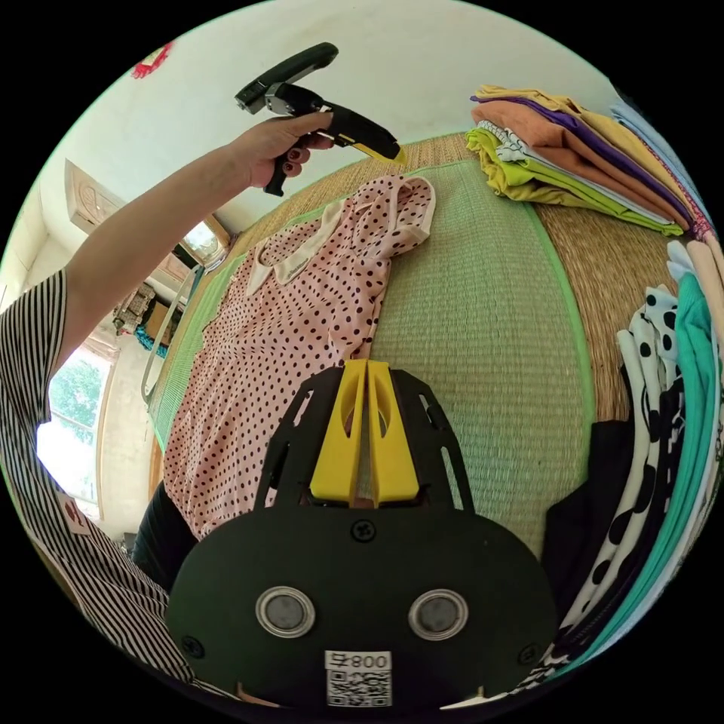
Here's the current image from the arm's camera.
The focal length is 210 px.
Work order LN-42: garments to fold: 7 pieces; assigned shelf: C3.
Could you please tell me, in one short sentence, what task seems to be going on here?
Someone seems to be folding clothes using hand-held grippers.

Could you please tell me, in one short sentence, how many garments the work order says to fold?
The work order says to fold 7 pieces.

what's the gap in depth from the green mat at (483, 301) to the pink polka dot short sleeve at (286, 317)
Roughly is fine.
approx. 4 in

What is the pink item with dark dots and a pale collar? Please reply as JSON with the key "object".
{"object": "short-sleeved garment"}

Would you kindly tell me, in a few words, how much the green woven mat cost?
Sorry, the photo can't show that.

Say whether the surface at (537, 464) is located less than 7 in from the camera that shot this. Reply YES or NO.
YES

